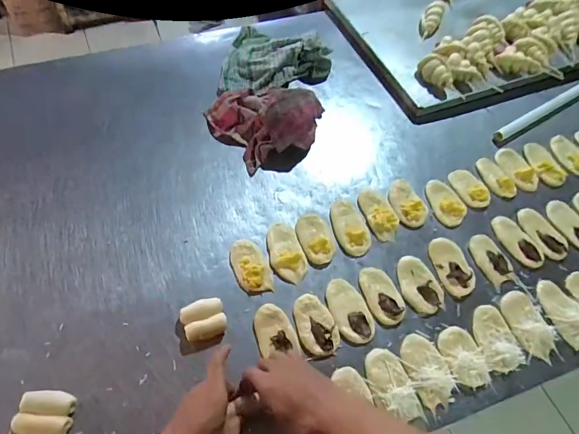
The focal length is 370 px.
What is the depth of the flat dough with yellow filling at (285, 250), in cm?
60.6
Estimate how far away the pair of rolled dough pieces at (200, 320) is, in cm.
54.3
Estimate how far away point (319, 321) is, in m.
0.542
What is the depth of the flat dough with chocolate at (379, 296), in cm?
58.0
